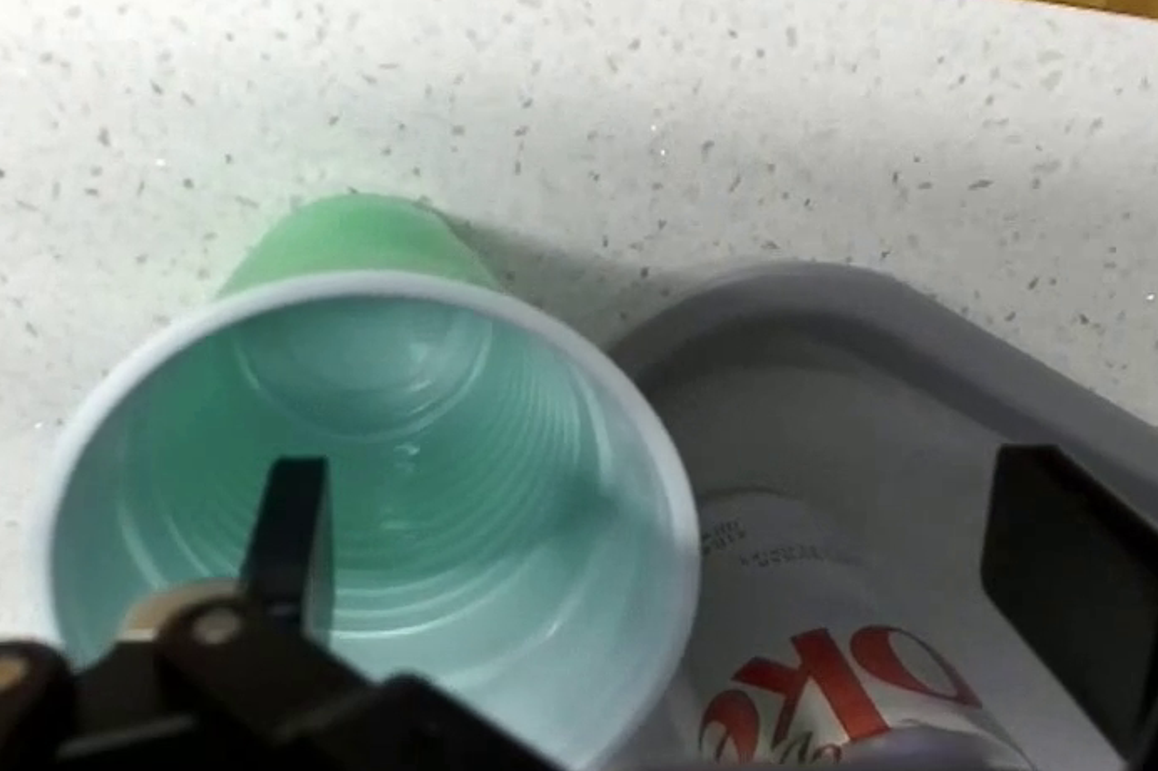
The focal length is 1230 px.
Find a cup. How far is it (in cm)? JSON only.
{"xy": [363, 362], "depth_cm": 27.8}
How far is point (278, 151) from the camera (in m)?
0.261
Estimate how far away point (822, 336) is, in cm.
28.1
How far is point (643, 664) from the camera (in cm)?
18.0
